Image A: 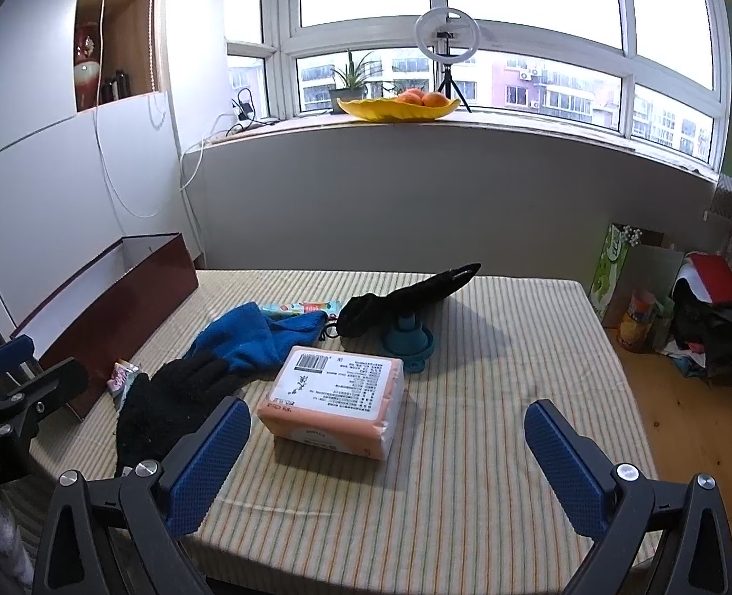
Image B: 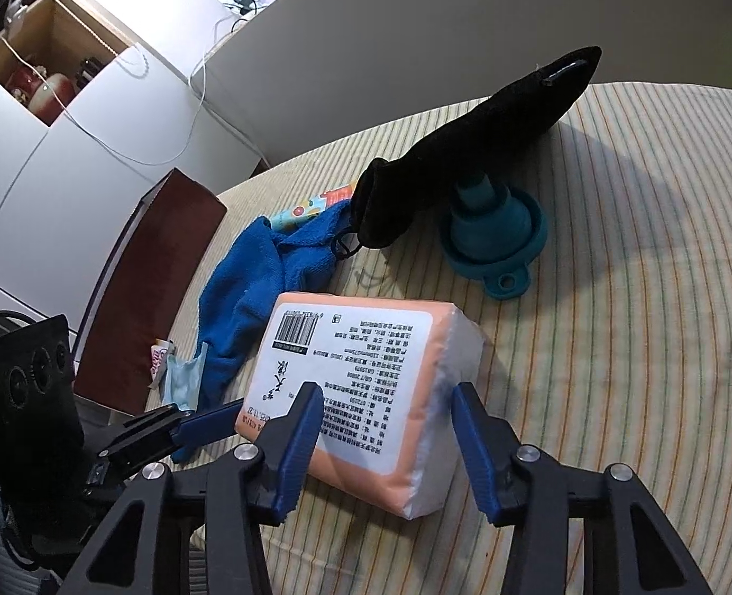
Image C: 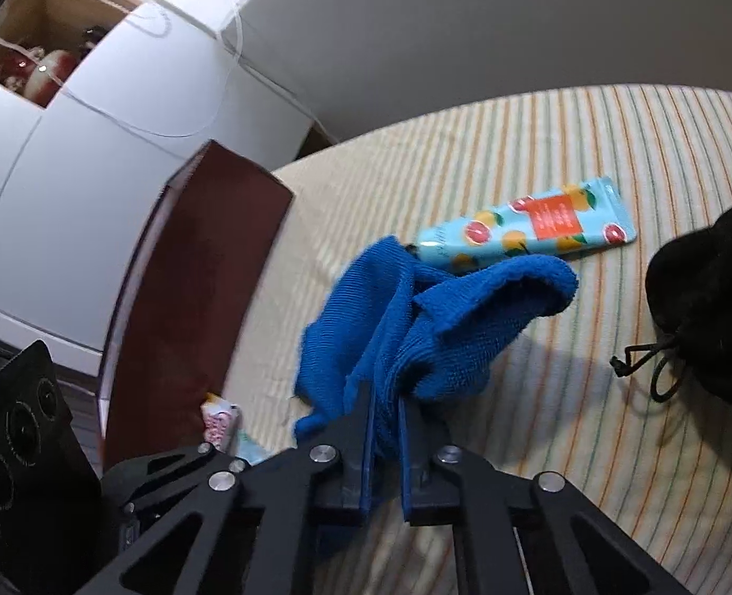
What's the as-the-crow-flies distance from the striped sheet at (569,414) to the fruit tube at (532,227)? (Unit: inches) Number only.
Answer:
3.1
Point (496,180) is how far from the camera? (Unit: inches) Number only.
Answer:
6.2
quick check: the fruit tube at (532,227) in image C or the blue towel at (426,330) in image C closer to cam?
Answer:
blue towel
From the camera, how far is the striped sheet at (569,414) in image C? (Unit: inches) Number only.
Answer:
3.9
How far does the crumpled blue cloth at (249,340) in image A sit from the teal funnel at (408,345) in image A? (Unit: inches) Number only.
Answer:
7.2
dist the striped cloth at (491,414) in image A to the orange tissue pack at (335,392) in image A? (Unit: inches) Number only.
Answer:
5.6
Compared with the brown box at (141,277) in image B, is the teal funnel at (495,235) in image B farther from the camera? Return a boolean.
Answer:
false
